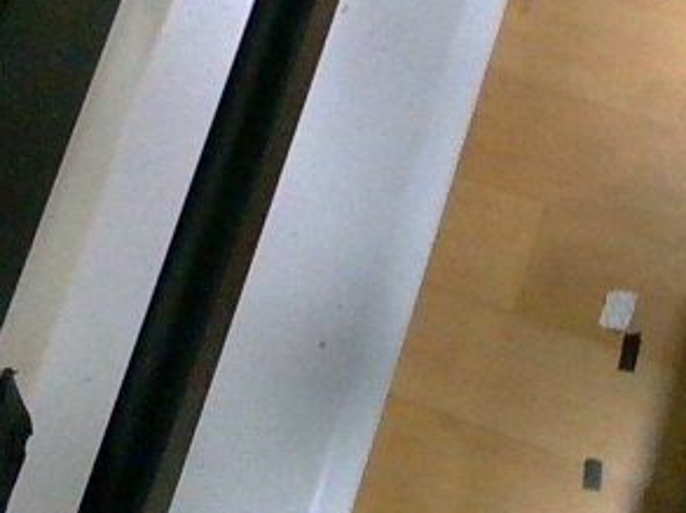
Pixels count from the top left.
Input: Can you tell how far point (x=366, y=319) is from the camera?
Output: 26.6 cm
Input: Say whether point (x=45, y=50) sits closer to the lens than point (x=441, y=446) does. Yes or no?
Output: Yes
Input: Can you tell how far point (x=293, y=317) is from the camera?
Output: 26.8 cm
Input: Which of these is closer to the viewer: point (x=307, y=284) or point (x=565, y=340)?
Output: Point (x=307, y=284)
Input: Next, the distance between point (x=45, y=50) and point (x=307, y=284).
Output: 16.7 cm
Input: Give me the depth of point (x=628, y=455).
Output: 94.9 cm
